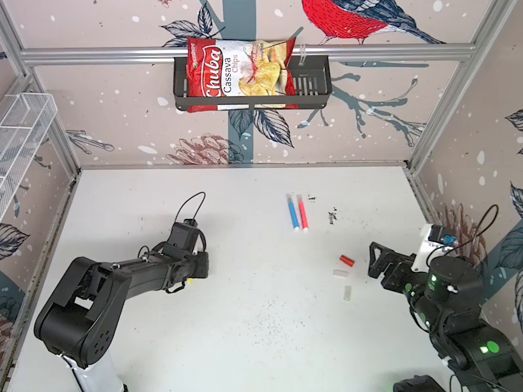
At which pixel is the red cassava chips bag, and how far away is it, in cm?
(217, 66), 88.8 cm
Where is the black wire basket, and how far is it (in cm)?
(312, 76), 96.1 cm
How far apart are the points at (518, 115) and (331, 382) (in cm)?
74.5
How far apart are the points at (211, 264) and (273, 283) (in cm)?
17.6
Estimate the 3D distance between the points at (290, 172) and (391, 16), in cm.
55.0
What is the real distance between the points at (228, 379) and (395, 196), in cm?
77.8
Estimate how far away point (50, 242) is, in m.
1.104
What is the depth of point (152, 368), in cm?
82.1
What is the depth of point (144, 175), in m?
1.251
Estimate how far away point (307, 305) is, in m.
0.924
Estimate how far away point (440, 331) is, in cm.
53.0
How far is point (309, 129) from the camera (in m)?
1.181
